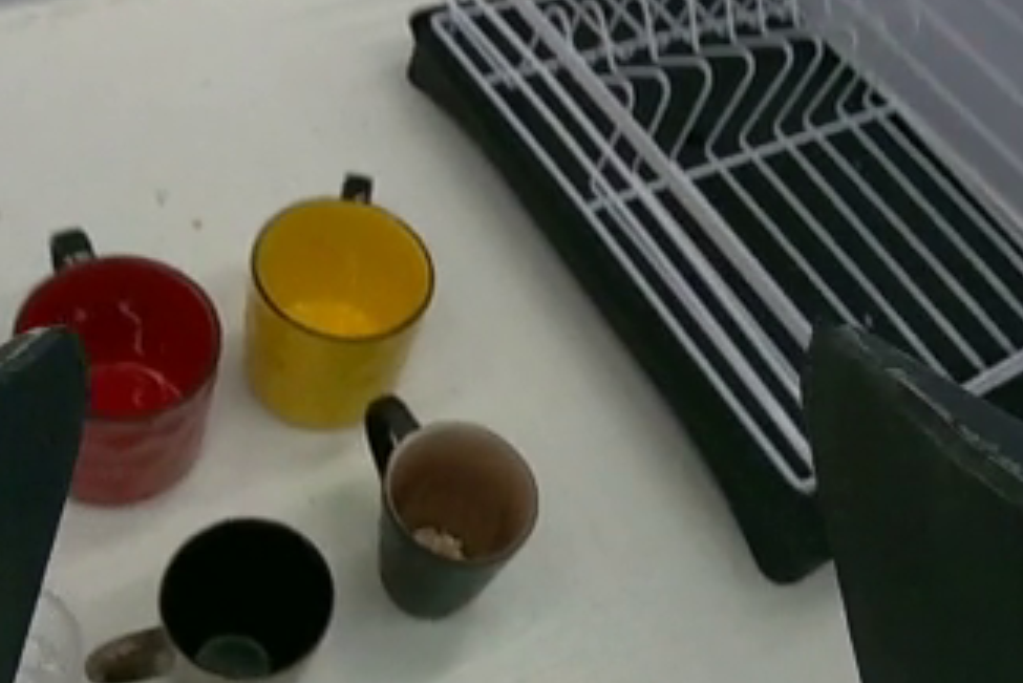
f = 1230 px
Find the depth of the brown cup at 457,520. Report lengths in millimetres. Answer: The camera is 569 mm from the brown cup at 457,520.
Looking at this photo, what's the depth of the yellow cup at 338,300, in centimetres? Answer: The yellow cup at 338,300 sits about 64.9 cm away.
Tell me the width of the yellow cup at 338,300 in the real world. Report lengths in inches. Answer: 3.5 in, roughly.
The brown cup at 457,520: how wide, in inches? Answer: About 2.8 in.
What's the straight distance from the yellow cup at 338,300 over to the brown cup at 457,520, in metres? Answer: Approximately 0.142 m.
